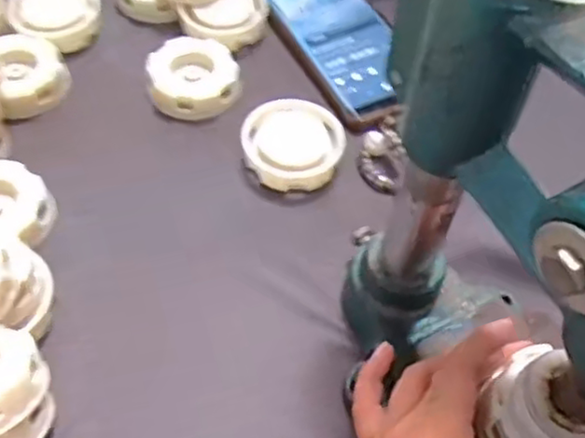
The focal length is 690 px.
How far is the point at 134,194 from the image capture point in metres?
0.445

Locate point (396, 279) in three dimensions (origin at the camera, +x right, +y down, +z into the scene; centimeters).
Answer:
(5.4, 3.1, 36.0)

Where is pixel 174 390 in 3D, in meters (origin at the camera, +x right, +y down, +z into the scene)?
(-0.063, 0.091, 0.368)

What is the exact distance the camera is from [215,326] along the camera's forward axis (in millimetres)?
393

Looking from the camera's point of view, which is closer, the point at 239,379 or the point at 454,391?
the point at 454,391

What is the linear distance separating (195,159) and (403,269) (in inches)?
6.80

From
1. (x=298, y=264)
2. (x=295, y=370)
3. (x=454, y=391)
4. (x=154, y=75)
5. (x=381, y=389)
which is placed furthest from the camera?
(x=154, y=75)

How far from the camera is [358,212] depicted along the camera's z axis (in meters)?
0.439

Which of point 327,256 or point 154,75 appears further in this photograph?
point 154,75

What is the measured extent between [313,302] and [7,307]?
166mm

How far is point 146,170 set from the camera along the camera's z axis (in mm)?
456

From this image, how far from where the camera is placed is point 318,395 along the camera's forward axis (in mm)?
373

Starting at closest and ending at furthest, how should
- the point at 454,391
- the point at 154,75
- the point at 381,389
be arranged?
the point at 454,391
the point at 381,389
the point at 154,75

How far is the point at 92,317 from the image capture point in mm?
389

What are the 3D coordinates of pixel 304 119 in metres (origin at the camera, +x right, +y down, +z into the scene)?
(0.008, -0.066, 0.459)

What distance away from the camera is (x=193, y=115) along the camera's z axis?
1.558 feet

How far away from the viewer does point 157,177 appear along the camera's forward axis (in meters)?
0.453

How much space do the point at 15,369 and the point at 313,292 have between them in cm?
16.9

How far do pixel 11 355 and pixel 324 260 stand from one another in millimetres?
184

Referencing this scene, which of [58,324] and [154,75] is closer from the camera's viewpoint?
[58,324]

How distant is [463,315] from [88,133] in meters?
0.273

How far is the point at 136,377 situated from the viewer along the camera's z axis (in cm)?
36.8

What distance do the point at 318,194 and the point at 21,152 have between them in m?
0.197
